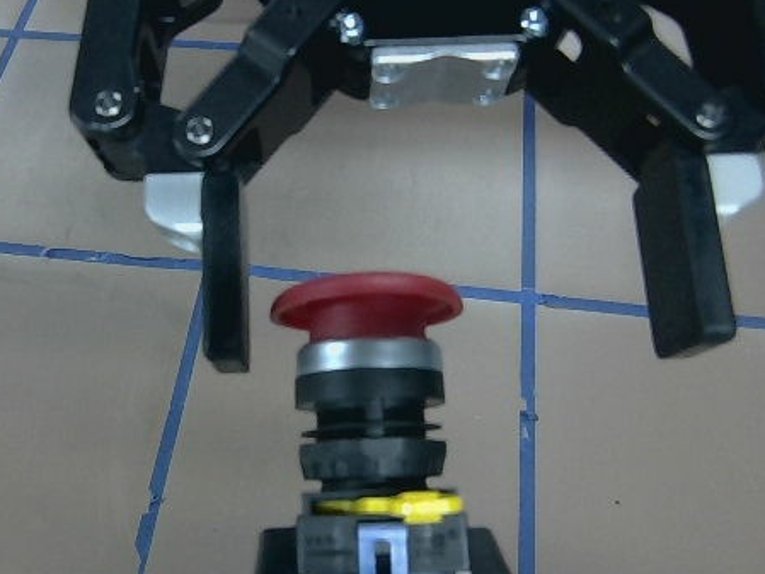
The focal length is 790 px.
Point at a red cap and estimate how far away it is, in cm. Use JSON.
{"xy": [373, 304], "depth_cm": 14.6}
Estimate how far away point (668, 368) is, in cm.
54.8
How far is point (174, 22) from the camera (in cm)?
18.0
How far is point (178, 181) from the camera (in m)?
0.16
